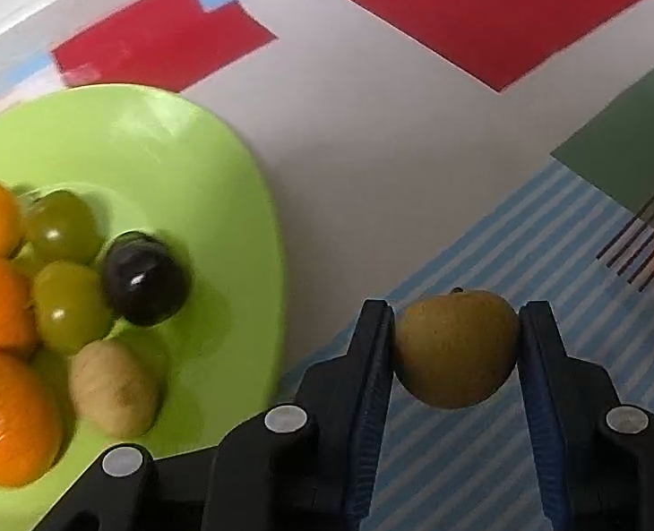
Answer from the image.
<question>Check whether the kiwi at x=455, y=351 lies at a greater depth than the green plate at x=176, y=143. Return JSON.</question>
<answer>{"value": false}</answer>
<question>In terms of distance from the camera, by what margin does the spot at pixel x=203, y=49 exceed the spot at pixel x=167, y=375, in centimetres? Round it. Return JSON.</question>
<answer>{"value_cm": 10}</answer>
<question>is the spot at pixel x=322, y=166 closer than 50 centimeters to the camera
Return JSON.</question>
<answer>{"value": true}</answer>
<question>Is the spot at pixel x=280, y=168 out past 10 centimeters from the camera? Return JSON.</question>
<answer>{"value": true}</answer>
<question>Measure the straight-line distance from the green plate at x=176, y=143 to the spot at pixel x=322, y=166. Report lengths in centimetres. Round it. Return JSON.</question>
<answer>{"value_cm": 6}</answer>
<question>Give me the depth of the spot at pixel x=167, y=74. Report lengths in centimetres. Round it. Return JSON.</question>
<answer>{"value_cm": 25}</answer>
